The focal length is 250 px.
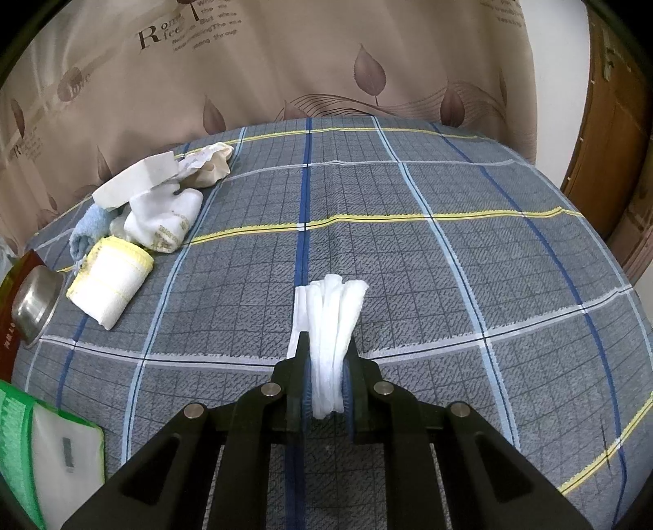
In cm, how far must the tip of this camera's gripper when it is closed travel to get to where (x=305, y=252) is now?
6.9

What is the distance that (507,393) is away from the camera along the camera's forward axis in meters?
0.09

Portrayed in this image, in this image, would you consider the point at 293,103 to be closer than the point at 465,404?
No

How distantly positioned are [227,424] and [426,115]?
0.48 m

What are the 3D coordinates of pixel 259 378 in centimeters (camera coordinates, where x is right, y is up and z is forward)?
(-3.3, -5.1, 11.6)

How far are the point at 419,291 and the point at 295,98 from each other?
0.36 metres

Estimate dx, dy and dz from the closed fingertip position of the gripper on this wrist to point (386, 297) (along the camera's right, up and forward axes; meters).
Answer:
(0.034, 0.024, 0.013)

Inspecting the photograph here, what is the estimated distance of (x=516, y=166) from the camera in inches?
9.41

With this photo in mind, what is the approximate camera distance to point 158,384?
0.371ft

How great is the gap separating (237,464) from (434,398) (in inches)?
3.61

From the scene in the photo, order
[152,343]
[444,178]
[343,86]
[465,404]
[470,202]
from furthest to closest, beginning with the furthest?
[343,86] > [444,178] > [470,202] > [152,343] > [465,404]

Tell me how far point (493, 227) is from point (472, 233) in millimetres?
26

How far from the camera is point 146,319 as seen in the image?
145 millimetres

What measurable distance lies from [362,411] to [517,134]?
484 millimetres

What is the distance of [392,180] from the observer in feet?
0.75

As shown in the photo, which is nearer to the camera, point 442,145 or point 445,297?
point 445,297

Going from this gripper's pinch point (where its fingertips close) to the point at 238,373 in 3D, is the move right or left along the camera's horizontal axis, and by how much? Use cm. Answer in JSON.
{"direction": "left", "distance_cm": 4.6}

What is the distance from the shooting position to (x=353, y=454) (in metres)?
0.09

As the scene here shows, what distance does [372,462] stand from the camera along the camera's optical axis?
0.08 m

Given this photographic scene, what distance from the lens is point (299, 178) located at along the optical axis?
0.791 ft

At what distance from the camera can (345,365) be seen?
0.09 metres

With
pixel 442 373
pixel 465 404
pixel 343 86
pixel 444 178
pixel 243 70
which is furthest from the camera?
pixel 343 86

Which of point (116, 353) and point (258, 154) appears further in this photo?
point (258, 154)

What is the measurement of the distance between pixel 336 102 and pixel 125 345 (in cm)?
42.1

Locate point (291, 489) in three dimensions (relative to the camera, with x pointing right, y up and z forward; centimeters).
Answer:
(-1.5, -9.1, 7.8)

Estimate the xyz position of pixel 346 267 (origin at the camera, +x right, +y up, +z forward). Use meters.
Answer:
(0.013, 0.006, 0.159)

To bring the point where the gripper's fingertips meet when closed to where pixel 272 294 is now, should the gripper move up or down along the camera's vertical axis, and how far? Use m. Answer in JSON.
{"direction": "up", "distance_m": 0.025}
